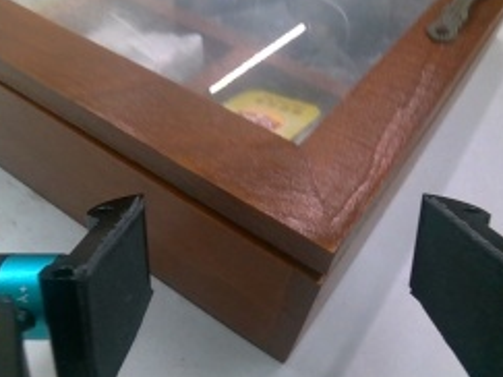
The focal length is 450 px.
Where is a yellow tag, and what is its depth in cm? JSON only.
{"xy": [280, 112], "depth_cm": 13.6}
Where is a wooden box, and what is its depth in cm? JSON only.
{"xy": [261, 133], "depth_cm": 11.0}
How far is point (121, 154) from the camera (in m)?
0.115
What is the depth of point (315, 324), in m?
0.148
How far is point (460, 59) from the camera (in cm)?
14.0
